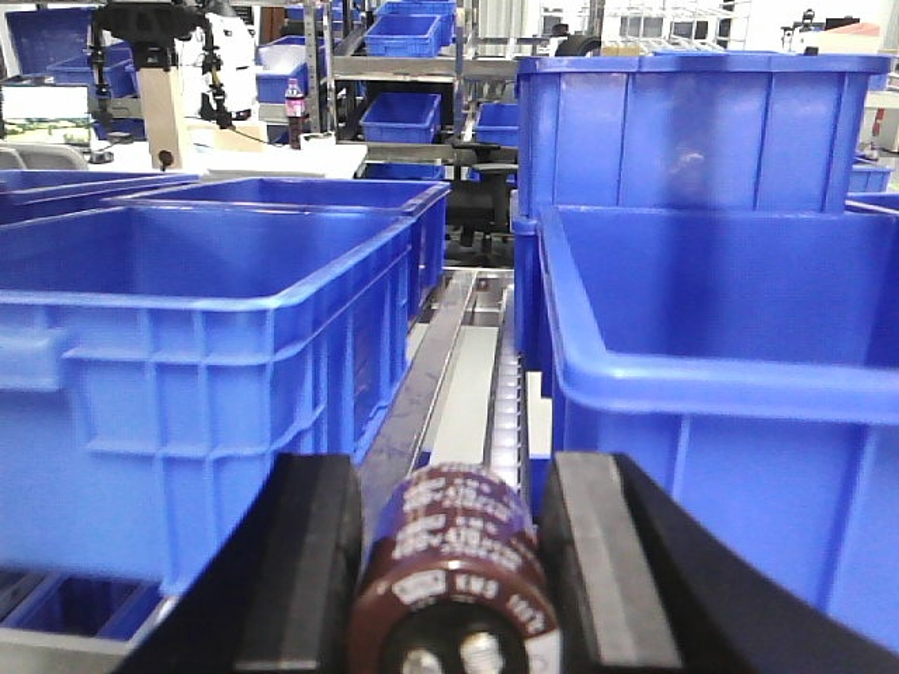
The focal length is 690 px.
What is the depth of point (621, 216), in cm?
67.2
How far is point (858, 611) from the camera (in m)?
0.277
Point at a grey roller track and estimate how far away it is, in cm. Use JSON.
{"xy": [504, 400], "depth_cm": 69.1}
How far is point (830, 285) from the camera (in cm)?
65.3
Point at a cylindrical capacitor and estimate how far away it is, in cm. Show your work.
Position in the image: (453, 555)
Opposite edges: (367, 567), (542, 567)
Size in the image = 542 − 367 = 175 px
Real size ≈ 2.6 cm
Distance = focal length × real size ÷ size in the image = 690 × 2.6 ÷ 175 = 10.3 cm
